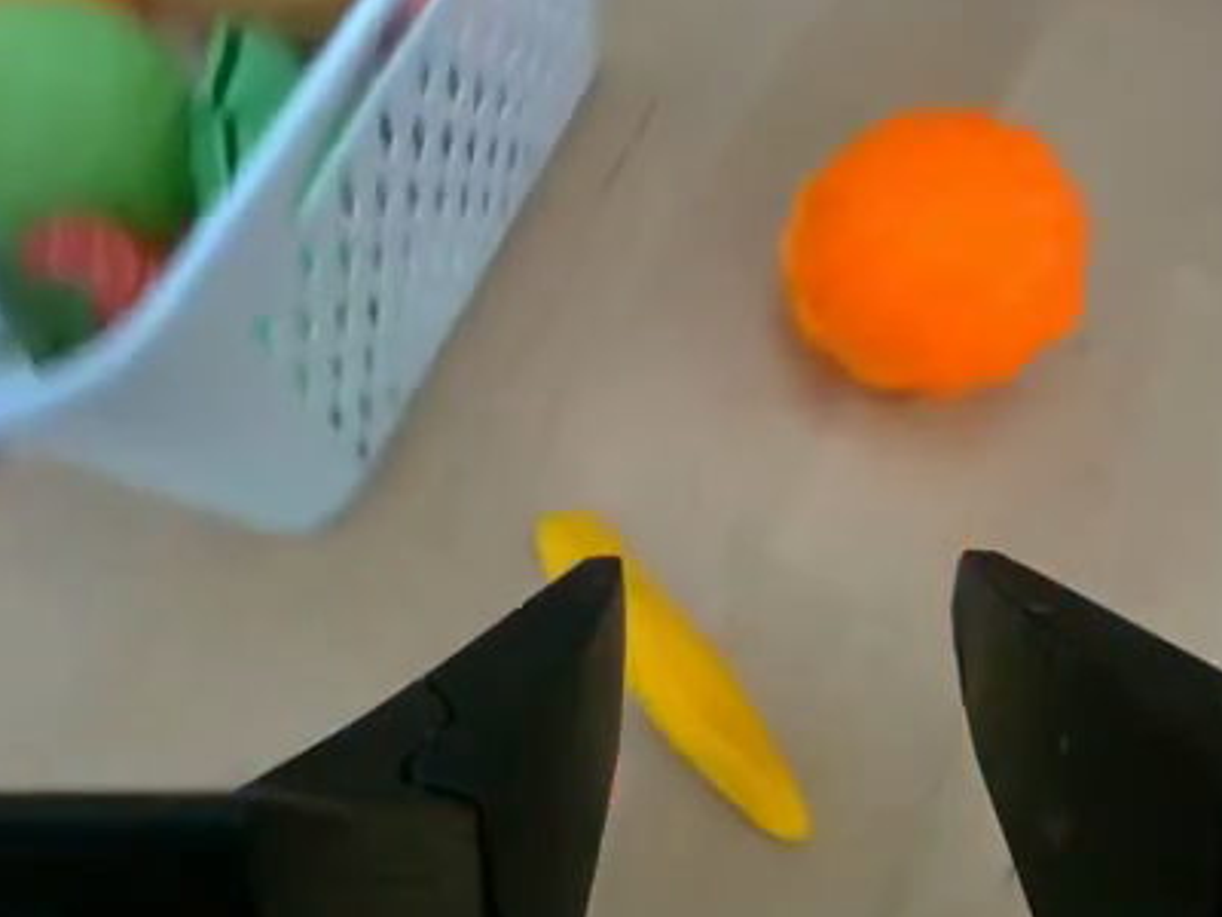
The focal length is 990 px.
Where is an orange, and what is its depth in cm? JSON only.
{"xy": [936, 230], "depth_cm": 16.2}
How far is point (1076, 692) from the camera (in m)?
0.074
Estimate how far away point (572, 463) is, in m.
0.186
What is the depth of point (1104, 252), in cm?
20.0
